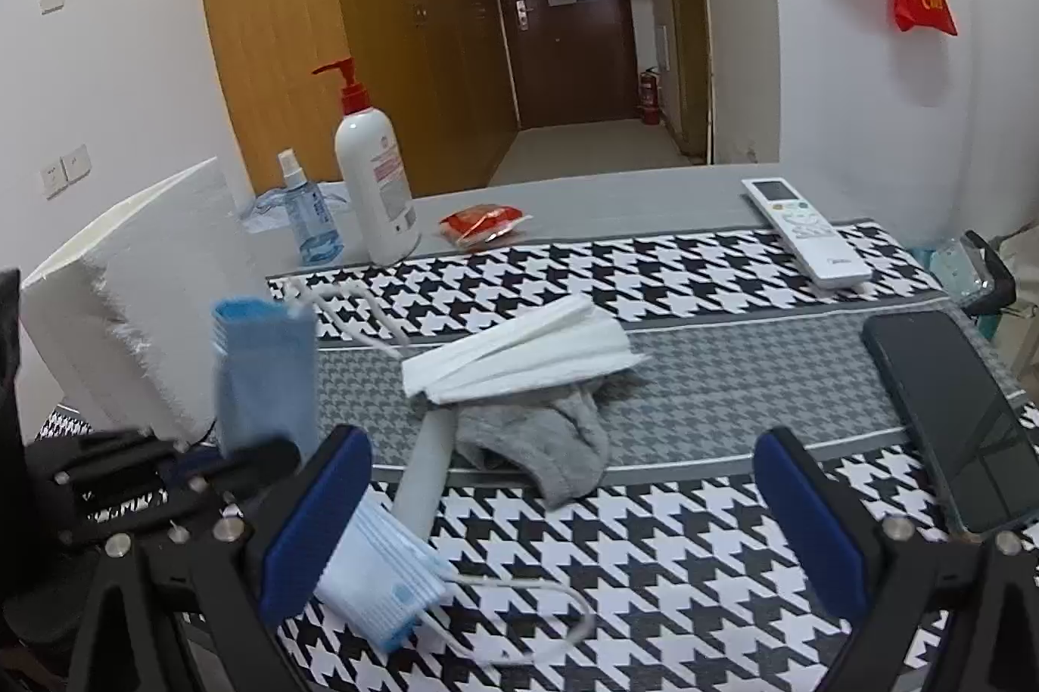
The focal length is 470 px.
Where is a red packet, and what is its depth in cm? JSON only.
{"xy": [486, 224], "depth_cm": 41.0}
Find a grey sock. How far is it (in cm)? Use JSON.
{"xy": [546, 448], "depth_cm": 20.2}
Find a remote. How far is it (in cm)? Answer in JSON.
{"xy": [804, 232], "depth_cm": 33.1}
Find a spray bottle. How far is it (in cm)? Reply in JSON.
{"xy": [308, 217], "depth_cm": 43.2}
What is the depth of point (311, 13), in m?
1.11
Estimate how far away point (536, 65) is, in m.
3.46
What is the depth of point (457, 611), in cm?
15.7
